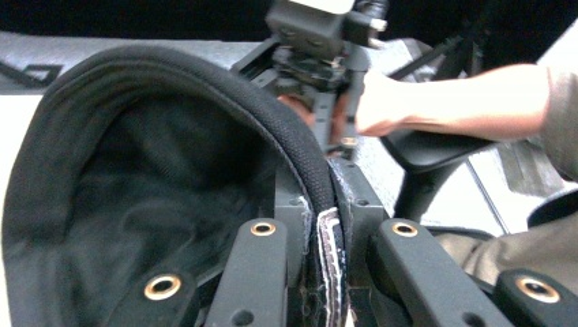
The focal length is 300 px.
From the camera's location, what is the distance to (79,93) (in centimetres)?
12.0

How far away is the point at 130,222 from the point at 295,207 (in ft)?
0.45

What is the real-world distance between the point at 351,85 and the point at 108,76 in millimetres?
140

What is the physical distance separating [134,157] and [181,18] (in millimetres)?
1334

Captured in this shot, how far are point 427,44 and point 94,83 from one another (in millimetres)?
1778

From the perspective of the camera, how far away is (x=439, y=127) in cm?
33.2

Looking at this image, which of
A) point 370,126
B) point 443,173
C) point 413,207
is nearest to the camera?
point 370,126

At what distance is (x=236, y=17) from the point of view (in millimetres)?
1293

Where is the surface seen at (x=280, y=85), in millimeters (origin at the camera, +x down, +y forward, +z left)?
(-55, 206, 6)

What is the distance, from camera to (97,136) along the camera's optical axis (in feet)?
0.50

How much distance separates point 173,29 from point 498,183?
1.58 meters

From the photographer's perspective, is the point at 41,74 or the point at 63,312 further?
the point at 41,74

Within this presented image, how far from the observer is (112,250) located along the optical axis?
0.17m

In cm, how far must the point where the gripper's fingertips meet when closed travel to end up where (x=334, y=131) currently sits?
8.5

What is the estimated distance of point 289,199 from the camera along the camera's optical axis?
0.08m

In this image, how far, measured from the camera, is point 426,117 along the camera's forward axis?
0.32m

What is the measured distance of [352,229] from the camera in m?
0.08

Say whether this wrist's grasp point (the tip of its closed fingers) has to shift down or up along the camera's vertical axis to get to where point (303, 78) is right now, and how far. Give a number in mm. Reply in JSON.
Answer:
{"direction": "up", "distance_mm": 65}

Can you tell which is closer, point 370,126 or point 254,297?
point 254,297

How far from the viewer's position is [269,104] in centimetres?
8.5

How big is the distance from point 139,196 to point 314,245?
136 millimetres

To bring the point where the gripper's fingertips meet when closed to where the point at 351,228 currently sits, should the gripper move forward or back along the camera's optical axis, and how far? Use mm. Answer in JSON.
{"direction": "back", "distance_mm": 35}

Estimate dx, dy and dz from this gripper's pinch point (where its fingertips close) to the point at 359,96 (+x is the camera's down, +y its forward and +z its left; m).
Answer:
(-0.051, 0.078, -0.036)

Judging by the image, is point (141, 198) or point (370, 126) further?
point (370, 126)

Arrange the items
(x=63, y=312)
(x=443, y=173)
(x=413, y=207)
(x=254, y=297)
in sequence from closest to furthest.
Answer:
(x=254, y=297), (x=63, y=312), (x=443, y=173), (x=413, y=207)

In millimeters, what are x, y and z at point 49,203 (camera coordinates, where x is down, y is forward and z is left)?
(21, 156, 128)

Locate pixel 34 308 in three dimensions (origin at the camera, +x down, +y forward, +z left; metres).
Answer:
(0.074, 0.150, 0.130)
